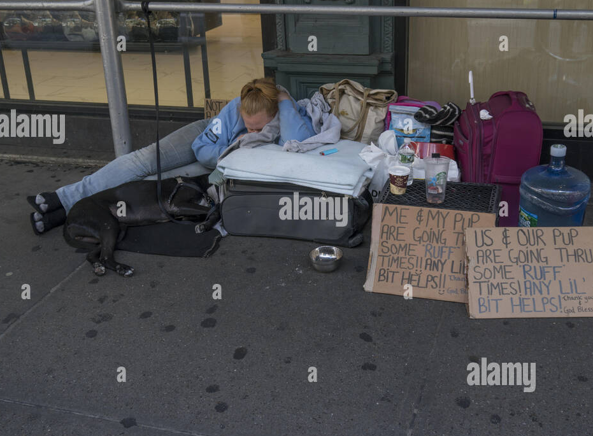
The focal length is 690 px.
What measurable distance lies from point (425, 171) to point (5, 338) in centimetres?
236

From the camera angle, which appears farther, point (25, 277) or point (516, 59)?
point (516, 59)

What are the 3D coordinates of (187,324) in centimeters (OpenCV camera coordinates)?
(-53, 52, 338)

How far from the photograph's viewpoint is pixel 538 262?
3351mm

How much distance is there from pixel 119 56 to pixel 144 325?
180 cm

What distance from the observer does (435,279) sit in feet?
11.5

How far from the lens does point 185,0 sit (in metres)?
5.47

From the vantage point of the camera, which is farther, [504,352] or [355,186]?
[355,186]

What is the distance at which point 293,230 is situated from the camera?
414 centimetres

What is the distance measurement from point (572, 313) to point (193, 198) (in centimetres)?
234

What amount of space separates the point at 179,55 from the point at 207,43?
264 mm

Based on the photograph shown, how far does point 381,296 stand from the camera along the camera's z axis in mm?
3542

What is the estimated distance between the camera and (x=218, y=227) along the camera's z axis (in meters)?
4.30

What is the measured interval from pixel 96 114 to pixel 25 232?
65.4 inches

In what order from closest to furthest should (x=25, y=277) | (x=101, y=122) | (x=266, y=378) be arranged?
(x=266, y=378) → (x=25, y=277) → (x=101, y=122)

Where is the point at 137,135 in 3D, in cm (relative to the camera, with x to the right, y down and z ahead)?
(-129, -67, 567)

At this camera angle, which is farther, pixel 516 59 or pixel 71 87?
pixel 71 87

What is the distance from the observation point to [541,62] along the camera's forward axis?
15.5 feet

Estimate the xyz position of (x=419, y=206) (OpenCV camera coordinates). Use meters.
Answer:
(0.65, -0.06, 3.62)

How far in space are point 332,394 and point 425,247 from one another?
107 centimetres

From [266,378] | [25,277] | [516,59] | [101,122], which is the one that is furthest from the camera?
[101,122]

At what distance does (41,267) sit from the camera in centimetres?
402

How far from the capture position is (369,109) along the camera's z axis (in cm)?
456
